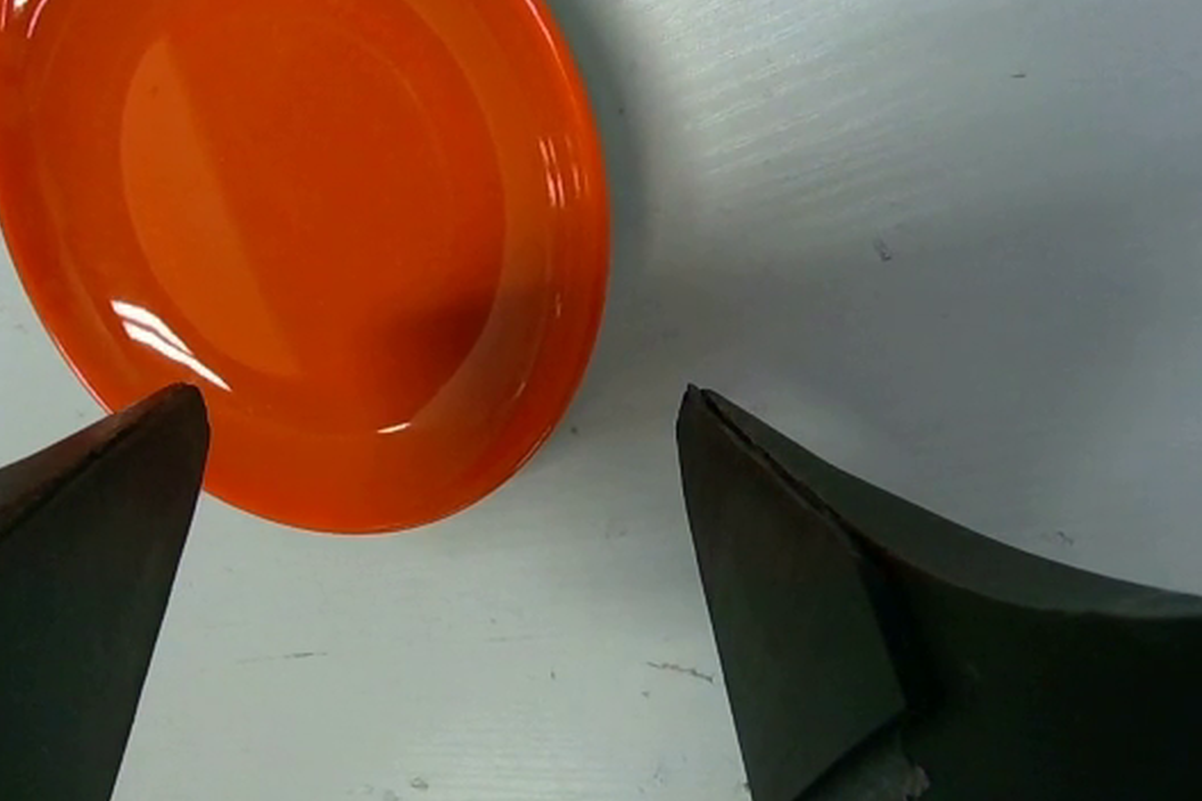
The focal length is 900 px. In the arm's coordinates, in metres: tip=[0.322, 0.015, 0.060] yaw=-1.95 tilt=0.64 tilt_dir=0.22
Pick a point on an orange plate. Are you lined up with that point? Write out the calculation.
Orange plate: at (292, 149)
Going straight down, the gripper lands at: (516, 332)
Gap right in the picture ≈ -0.056 m
Gap up in the picture ≈ 0.032 m
Picture right, in the arm's axes = (cos(yaw), sin(yaw)) = (cos(-1.95), sin(-1.95)) = (-0.370, -0.929)
Picture up, in the arm's axes = (-sin(yaw), cos(yaw)) = (0.929, -0.370)
Move = gap right × picture right + gap up × picture up = -0.056 × (-0.370, -0.929) + 0.032 × (0.929, -0.370) = (0.050, 0.040) m
Target = tip + move = (0.322, 0.015) + (0.050, 0.040) = (0.372, 0.055) m
Length of the move = √(0.050² + 0.040²) = 0.064 m
Lined up (within 0.02 m)? 0.064 ≥ 0.02, so no
